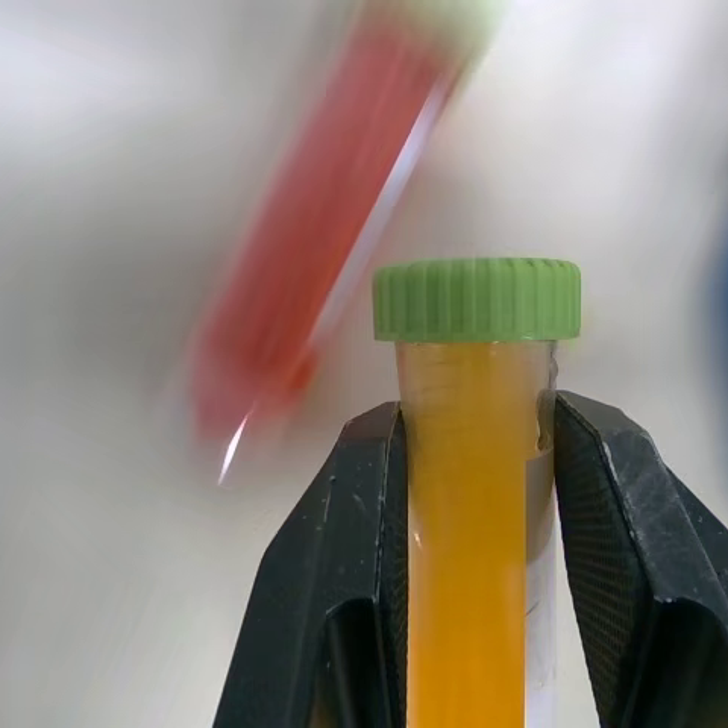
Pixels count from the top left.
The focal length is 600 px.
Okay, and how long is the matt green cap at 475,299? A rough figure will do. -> ~3 centimetres
